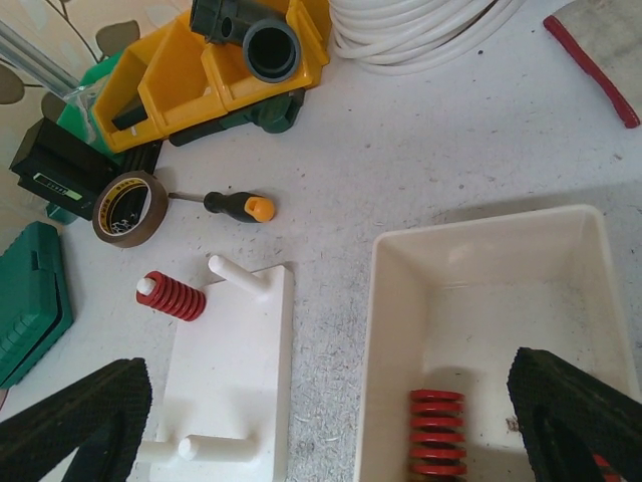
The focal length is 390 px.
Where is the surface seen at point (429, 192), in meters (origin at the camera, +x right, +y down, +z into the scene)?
(0.087, -0.037, 0.303)

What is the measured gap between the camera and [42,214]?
603 millimetres

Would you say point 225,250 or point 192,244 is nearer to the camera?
point 225,250

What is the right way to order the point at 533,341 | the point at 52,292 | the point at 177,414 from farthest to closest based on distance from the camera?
1. the point at 52,292
2. the point at 177,414
3. the point at 533,341

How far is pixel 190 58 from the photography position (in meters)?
0.549

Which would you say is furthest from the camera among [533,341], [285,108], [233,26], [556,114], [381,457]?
[285,108]

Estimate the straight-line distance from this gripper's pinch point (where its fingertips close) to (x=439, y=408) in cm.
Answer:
14.0

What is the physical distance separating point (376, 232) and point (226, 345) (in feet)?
0.501

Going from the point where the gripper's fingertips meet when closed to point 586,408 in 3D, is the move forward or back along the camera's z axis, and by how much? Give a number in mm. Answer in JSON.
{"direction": "back", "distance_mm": 28}

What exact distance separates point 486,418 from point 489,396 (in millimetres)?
12

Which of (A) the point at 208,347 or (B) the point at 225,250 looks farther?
(B) the point at 225,250

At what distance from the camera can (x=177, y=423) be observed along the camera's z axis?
30.7cm

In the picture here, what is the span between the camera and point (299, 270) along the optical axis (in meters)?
0.333

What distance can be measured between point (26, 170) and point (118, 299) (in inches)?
8.49

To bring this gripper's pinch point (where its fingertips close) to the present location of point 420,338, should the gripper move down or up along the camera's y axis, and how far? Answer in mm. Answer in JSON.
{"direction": "down", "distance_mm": 30}

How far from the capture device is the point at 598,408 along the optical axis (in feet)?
0.214

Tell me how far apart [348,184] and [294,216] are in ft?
0.193

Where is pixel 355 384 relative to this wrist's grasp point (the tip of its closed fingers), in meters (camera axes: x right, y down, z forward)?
(0.024, 0.065, 0.167)

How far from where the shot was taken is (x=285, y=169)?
1.321 feet

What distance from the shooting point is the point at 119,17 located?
0.573 m

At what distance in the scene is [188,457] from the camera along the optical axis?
22.0 centimetres

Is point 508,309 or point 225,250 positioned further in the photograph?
point 225,250

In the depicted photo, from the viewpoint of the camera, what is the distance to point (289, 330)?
30.6 cm

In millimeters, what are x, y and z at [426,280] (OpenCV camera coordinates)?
(73, 28, 261)

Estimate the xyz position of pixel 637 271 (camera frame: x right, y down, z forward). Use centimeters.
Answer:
(17.5, 1.8, 21.1)

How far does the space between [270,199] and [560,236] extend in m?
0.266
